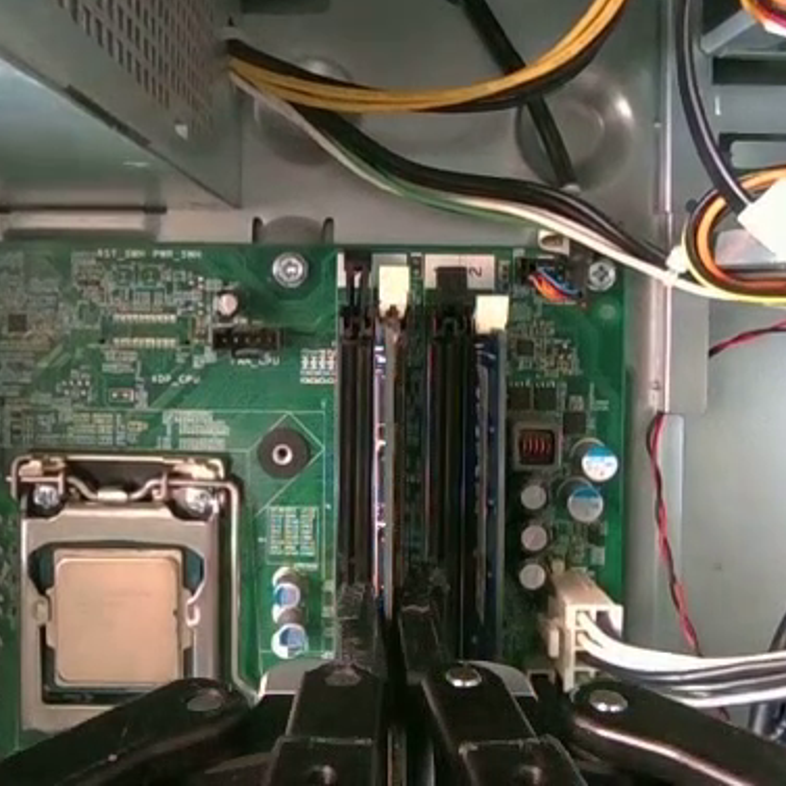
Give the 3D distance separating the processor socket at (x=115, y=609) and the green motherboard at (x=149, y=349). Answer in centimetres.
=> about 6 cm
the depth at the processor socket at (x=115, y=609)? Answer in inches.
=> about 7 in
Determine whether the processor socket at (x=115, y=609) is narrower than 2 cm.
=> no
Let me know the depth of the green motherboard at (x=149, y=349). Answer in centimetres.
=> about 20 cm
